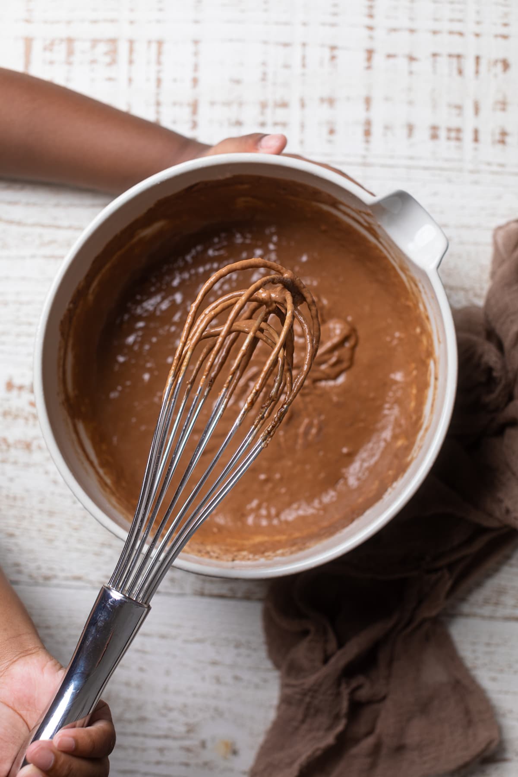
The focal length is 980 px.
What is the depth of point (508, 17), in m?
0.60
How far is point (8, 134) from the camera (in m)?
0.58
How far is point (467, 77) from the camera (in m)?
0.60
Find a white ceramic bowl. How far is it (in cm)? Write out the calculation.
Position in the image: (357, 206)
Edges: (37, 409), (441, 284)
Apparent size = √((441 - 37)² + (409 - 284)²) = 423 px
True size ≈ 22.2 cm
Depth = focal length × true size / apparent size = 980 × 22.2 / 423 = 51.4 cm
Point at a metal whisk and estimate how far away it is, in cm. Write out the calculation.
Position in the image: (188, 468)
Edges: (13, 775), (285, 270)
Apparent size = √((285 - 13)² + (775 - 270)²) = 574 px
True size ≈ 27.3 cm
Depth = focal length × true size / apparent size = 980 × 27.3 / 574 = 46.6 cm
